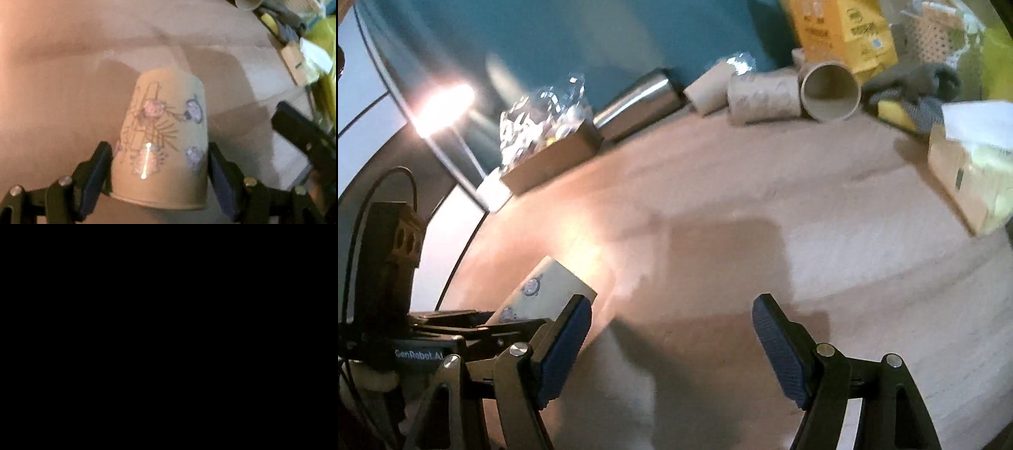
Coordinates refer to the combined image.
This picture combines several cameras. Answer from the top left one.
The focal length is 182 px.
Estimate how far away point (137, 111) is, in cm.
10.5
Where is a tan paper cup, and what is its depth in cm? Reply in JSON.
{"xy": [163, 140], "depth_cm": 9.0}
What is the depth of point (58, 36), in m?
0.171
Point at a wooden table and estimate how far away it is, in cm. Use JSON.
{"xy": [39, 42], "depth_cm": 16.1}
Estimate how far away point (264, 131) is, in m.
0.224
